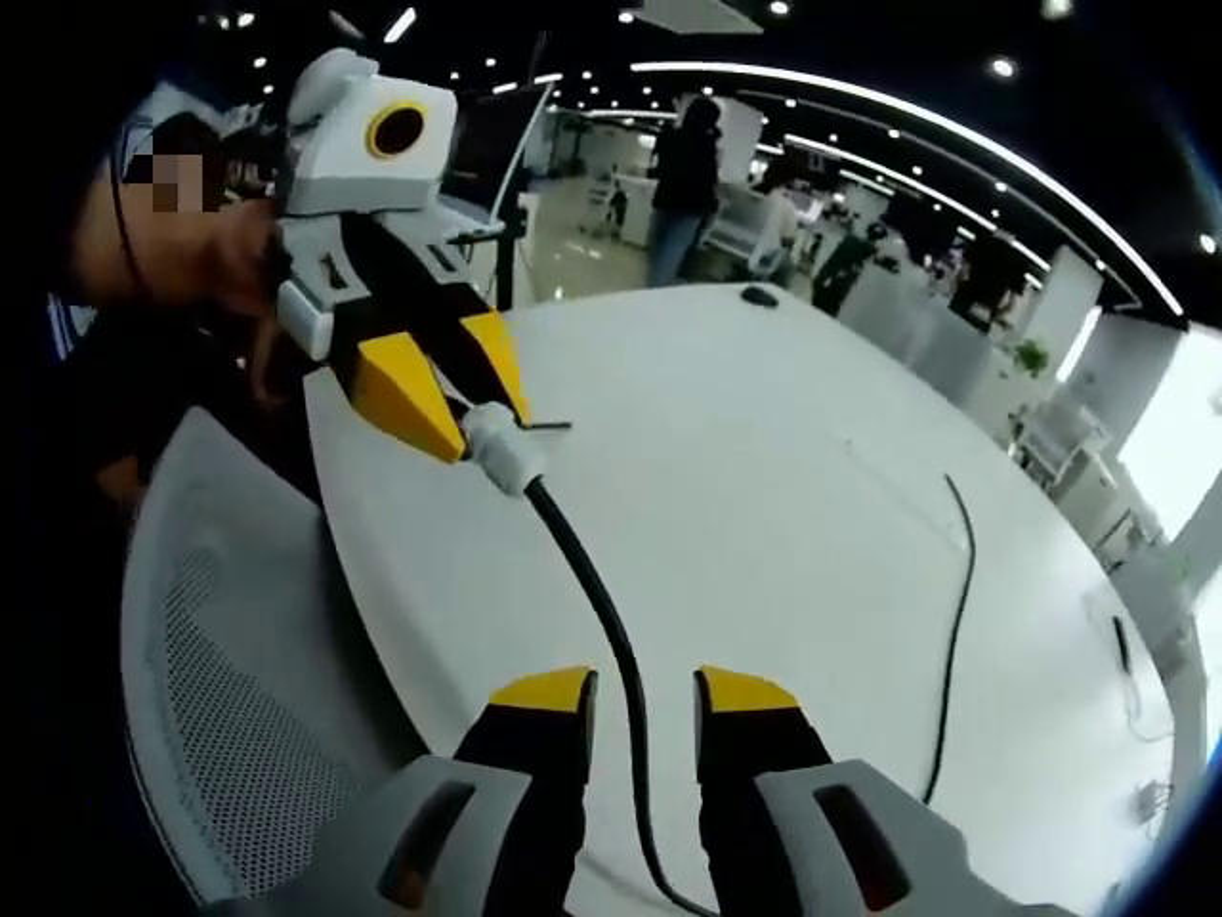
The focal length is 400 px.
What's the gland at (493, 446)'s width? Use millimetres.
17 millimetres
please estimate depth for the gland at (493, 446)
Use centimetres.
12 centimetres
